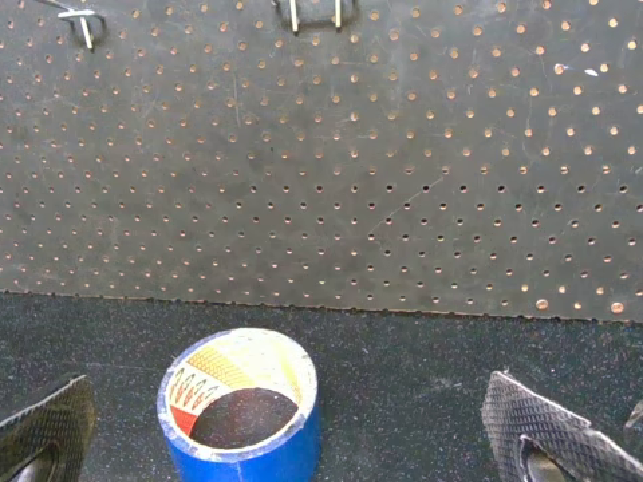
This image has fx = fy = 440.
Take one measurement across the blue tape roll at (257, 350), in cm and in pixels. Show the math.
Actual size ≈ 8.3 cm
Opposite edges: (157, 405), (318, 405)
Size in pixels = 318 - 157 = 161 px
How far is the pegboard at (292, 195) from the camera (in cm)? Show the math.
Actual size ≈ 20.9 cm
Opposite edges: (292, 32), (292, 304)
Size in pixels = 304 - 32 = 272 px
Distance = focal length × actual size / size in pixels = 440 × 20.9 / 272 = 33.8 cm
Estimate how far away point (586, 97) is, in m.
0.28
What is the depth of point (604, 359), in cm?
29.8
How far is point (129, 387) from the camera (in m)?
0.31
